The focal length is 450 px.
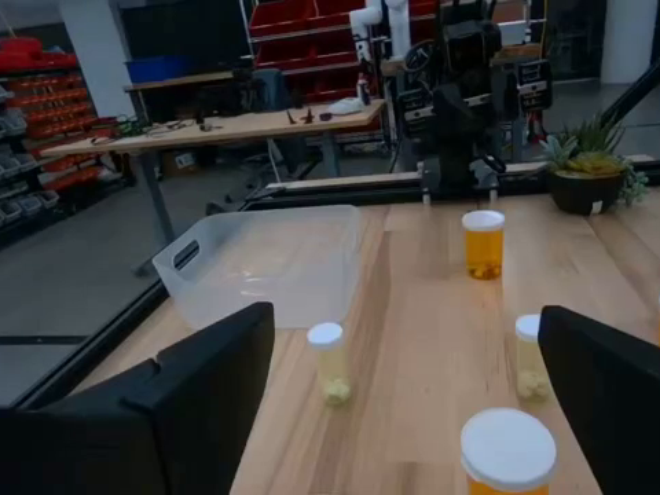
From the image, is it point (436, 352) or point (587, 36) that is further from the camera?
point (587, 36)

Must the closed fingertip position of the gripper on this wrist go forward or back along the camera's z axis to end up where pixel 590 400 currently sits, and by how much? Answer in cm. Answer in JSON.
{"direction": "back", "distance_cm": 2.6}

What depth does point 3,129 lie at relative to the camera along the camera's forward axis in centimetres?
391.4

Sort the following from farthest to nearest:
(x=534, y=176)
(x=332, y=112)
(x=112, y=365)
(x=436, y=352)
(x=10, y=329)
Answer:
1. (x=10, y=329)
2. (x=332, y=112)
3. (x=534, y=176)
4. (x=112, y=365)
5. (x=436, y=352)

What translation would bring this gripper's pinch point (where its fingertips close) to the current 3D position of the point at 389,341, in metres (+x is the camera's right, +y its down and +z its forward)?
(0.034, 0.066, 0.298)

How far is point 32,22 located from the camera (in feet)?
13.70

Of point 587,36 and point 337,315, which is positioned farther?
point 587,36

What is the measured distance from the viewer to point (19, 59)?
395.6 centimetres

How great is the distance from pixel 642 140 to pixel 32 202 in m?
5.04

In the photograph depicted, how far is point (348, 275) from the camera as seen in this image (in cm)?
47.3

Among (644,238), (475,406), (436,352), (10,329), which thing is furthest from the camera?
(10,329)

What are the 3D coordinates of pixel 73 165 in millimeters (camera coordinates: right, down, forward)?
(-2486, -798, 4602)

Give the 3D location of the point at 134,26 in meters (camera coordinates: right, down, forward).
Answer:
(-1.684, -1.913, 4.038)

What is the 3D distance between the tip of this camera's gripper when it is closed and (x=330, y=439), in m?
0.24

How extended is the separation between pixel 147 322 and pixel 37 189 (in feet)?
14.55

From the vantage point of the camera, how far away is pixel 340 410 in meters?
0.34

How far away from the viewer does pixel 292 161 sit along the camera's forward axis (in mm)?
3608

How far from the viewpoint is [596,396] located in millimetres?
80

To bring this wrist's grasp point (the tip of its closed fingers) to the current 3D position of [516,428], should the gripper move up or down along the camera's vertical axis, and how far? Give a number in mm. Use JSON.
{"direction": "down", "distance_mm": 72}

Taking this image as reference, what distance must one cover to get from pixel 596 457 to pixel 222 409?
2.81 inches

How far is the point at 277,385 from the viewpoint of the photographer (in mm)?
380

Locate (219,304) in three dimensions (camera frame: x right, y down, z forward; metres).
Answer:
(-0.113, 0.059, 0.472)

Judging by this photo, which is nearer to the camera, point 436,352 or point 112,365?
point 436,352

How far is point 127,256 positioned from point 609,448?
11.732 ft

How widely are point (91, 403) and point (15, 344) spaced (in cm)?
292.2

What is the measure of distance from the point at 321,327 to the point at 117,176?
5.24m

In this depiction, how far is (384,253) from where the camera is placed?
22.52 inches
